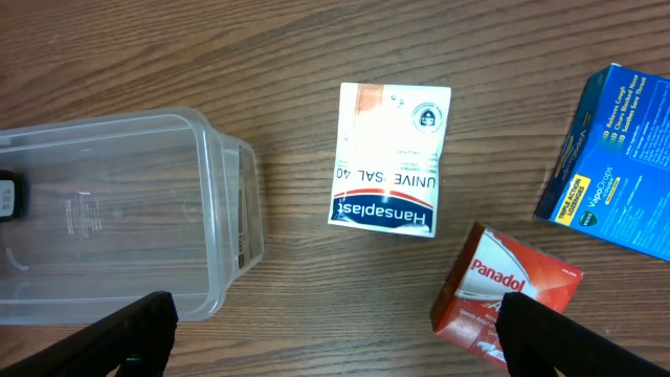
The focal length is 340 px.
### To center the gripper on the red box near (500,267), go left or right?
right

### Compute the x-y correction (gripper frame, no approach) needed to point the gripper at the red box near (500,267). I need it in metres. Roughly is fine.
right: 0.12 and down: 0.08

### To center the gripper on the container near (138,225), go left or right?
left

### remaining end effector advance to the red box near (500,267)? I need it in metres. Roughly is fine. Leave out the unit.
0.12

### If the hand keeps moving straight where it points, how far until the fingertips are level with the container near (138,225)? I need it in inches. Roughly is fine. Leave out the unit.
8

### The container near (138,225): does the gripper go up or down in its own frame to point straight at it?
down

